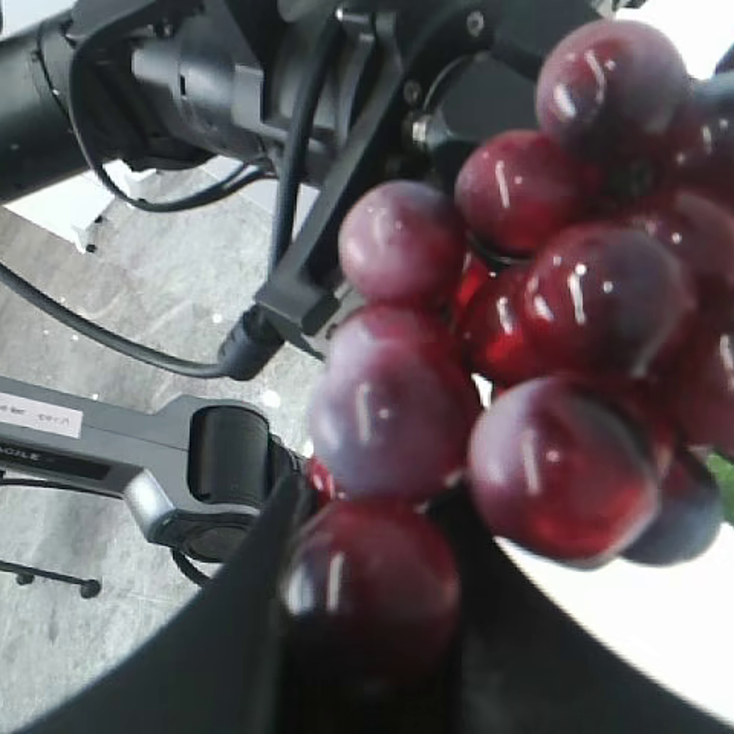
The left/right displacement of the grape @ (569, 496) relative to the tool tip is 2.2 cm right.
